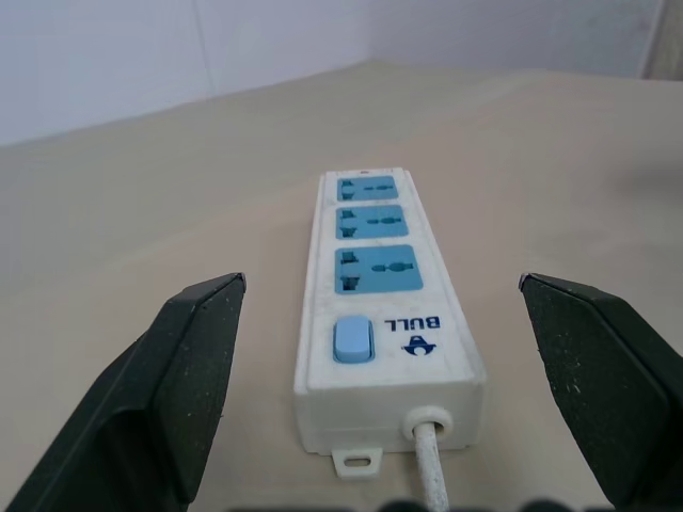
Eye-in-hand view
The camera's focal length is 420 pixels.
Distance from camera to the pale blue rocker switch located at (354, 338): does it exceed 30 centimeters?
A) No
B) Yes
A
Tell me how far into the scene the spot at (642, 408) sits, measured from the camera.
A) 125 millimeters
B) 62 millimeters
B
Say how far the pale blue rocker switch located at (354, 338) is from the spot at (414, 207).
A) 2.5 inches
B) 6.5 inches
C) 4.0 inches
C
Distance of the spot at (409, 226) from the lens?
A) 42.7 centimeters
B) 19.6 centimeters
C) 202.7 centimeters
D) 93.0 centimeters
B
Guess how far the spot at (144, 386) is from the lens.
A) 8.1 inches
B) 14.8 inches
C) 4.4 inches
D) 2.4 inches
D
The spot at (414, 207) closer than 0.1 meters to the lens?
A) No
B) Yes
A
